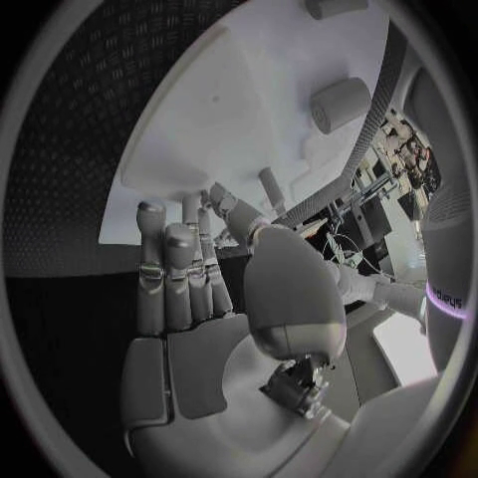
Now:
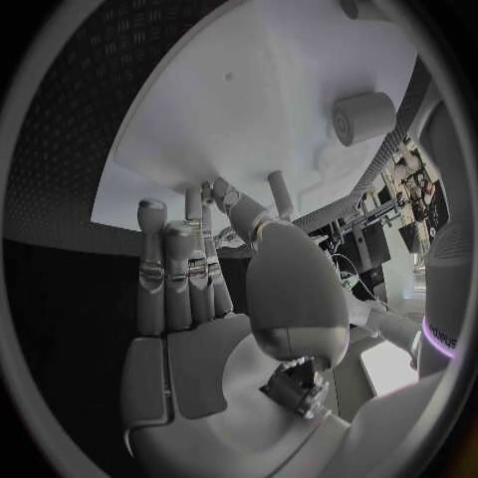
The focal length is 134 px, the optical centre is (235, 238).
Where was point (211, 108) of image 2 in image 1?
[201, 126]
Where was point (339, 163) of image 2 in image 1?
[324, 149]
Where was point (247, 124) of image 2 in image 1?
[233, 134]
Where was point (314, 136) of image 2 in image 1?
[296, 130]
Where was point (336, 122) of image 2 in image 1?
[314, 114]
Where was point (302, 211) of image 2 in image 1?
[296, 199]
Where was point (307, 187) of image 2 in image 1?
[297, 177]
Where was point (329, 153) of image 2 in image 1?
[313, 142]
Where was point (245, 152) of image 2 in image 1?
[235, 158]
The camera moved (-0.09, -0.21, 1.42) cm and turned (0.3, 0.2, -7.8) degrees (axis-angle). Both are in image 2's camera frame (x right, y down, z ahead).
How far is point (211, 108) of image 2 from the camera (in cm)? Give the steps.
Same point in image 1: (201, 126)
Lens distortion: too large to triangulate
Depth ≈ 6.2 cm
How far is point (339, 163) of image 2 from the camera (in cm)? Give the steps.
Same point in image 1: (324, 149)
Lens distortion: too large to triangulate
Depth ≈ 14.9 cm
